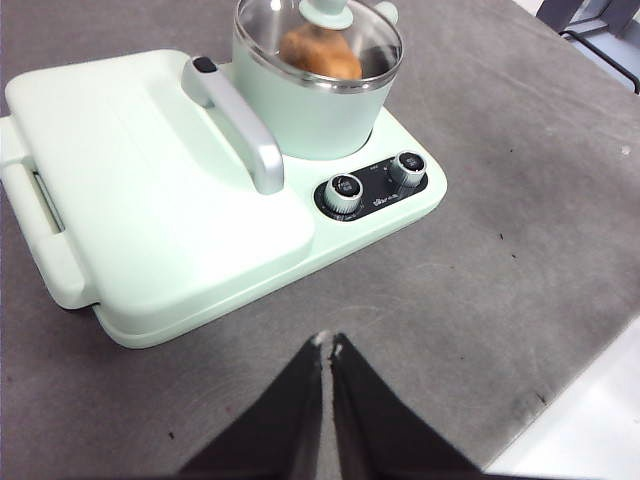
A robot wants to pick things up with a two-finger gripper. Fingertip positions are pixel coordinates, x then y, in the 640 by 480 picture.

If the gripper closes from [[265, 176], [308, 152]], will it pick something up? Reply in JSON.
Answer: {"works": false, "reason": "finger_hits_object"}

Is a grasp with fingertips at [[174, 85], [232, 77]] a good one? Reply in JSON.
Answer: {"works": false, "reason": "off_balance"}

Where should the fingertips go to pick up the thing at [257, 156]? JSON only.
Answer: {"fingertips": [[196, 145], [281, 136]]}

